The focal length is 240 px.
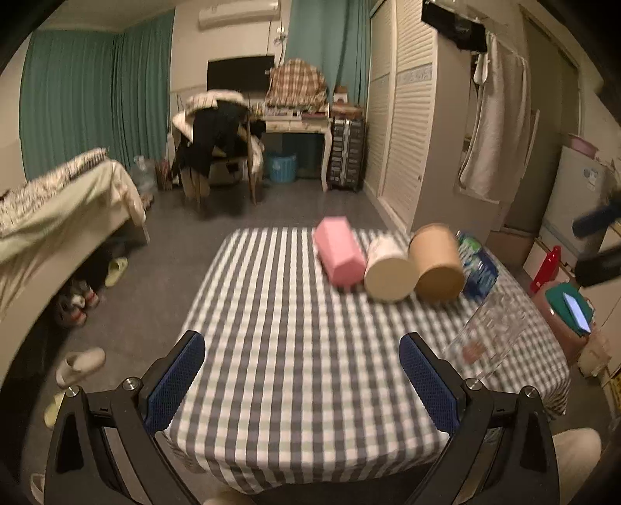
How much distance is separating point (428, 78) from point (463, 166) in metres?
0.547

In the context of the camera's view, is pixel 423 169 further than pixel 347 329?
Yes

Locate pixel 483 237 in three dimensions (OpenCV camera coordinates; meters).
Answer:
(1.150, -0.181, 1.195)

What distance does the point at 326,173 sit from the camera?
216.4 cm

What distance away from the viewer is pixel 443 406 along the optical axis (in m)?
0.063

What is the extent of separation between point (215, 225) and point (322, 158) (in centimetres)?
133.2

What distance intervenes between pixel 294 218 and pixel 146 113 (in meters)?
2.524

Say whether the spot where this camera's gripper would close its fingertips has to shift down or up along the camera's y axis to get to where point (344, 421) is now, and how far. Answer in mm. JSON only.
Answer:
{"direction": "down", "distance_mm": 104}

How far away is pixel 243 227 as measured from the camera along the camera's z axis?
5.093 ft

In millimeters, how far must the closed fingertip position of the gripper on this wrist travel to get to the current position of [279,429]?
118

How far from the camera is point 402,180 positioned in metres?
1.414

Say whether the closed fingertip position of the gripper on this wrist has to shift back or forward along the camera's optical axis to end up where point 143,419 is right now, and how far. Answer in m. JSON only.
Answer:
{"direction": "back", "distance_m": 0.081}

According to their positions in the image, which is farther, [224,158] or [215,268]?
[224,158]

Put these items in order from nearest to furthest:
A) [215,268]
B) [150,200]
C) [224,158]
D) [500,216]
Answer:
[215,268] → [500,216] → [224,158] → [150,200]

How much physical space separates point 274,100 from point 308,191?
3.253ft

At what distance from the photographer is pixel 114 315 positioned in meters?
0.852

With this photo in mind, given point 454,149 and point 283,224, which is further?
point 283,224

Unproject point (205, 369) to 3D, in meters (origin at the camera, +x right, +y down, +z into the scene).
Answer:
(-0.099, 0.107, 0.217)

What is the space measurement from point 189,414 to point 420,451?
0.217m

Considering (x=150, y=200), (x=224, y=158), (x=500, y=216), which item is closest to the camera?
(x=500, y=216)

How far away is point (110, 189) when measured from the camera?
0.912 meters

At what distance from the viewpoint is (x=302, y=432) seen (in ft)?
0.562

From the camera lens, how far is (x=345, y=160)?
202.3 centimetres

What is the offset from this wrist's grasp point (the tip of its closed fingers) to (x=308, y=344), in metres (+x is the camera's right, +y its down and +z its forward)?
(0.007, 0.051, 0.122)

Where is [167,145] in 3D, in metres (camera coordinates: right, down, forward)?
(-1.611, -1.440, 2.266)

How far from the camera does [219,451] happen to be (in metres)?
0.150

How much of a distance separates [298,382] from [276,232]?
303 millimetres
